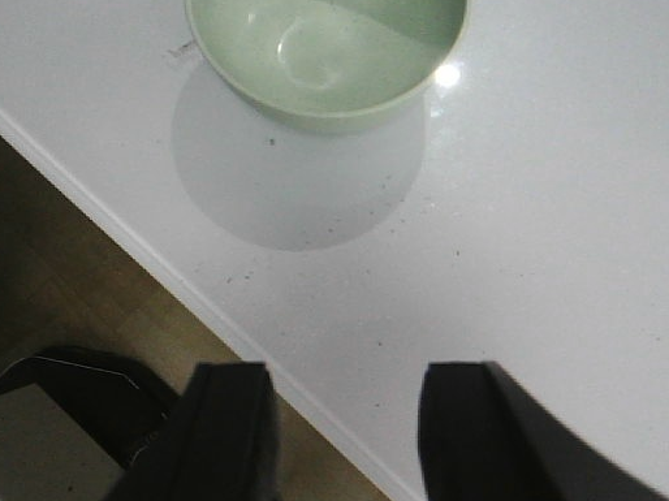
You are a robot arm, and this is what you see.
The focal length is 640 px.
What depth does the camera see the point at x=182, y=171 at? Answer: 338mm.
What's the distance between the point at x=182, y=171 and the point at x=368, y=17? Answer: 130mm.
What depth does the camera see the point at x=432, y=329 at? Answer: 317mm.
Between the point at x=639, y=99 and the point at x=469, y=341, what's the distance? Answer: 170mm.
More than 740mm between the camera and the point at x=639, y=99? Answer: No.
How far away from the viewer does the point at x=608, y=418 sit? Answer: 308mm.
